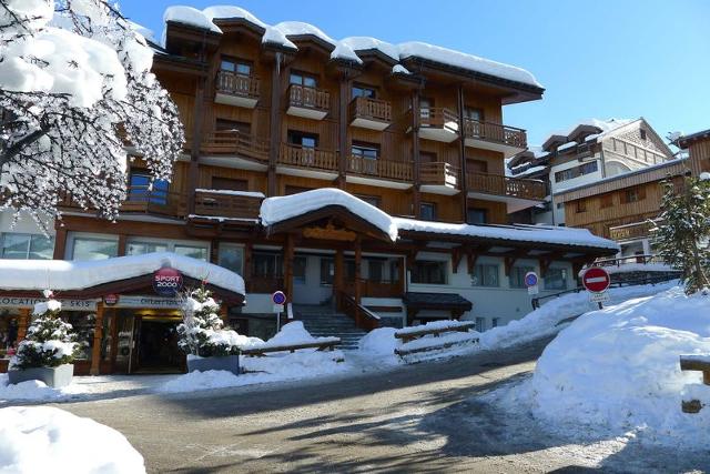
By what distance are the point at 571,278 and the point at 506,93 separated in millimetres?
11646

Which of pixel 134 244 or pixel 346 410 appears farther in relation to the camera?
pixel 134 244

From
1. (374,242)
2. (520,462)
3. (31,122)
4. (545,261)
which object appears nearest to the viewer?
(31,122)

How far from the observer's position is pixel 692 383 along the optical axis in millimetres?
6945

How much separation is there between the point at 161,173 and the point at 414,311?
18334 millimetres

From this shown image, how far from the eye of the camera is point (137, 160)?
73.7ft

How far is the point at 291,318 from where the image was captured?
1973cm

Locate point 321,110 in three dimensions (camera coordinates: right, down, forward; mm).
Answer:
(-1684, -6295, 25422)

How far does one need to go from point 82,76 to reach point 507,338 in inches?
680

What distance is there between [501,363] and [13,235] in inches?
755

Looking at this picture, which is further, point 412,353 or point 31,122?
point 412,353

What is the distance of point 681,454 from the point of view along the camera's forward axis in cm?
598

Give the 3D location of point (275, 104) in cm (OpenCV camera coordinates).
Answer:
(-386, -643, 2486)

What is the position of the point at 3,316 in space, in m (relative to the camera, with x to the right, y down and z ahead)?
(-11.54, 2.62, 16.78)

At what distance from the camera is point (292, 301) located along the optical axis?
74.9ft

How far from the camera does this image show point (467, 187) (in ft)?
92.5

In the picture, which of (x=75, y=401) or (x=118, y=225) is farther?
(x=118, y=225)

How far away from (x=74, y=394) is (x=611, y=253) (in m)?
26.6

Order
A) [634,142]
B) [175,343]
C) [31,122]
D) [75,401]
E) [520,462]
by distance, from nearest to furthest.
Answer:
[31,122] < [520,462] < [75,401] < [175,343] < [634,142]

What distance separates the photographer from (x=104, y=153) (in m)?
6.07

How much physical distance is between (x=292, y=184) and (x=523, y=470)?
20923 millimetres

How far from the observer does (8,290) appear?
627 inches

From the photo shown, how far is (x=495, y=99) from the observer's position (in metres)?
31.4
